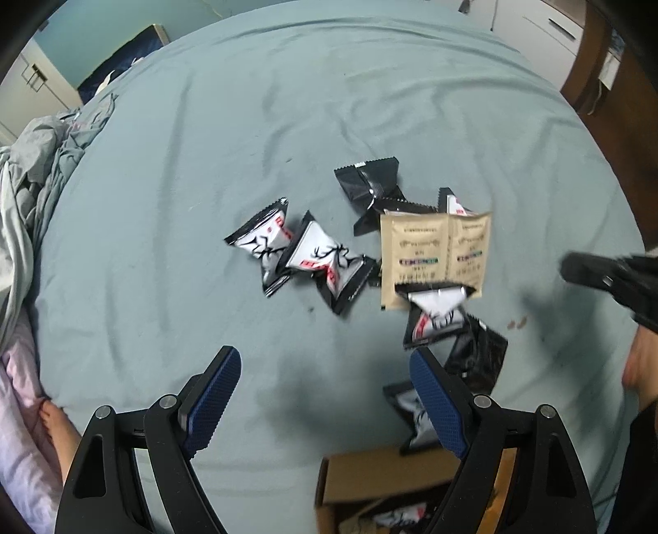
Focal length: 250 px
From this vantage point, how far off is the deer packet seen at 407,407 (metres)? It's 0.171 m away.
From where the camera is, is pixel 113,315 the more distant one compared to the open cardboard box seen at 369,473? Yes.
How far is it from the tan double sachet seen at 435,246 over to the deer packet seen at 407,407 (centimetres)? It comes to 12.2 cm.
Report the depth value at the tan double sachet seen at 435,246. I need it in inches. Depth: 6.3 in.
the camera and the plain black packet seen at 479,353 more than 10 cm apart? Yes.
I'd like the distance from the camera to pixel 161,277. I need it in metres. About 0.207 m.
